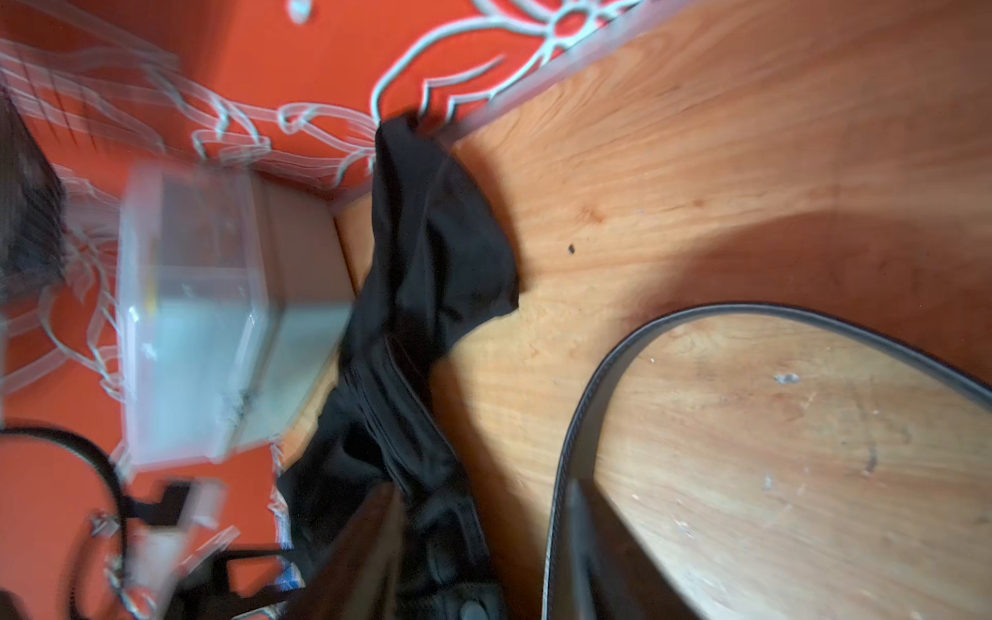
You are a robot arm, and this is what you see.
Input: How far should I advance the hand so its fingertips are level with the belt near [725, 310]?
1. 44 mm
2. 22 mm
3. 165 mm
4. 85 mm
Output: 4
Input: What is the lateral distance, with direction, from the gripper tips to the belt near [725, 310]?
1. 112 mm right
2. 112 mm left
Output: 1
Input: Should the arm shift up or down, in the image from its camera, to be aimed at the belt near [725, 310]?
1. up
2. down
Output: 1
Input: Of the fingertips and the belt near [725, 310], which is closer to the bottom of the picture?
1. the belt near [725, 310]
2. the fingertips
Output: 2
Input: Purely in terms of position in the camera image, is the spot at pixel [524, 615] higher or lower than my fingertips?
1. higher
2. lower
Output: 2
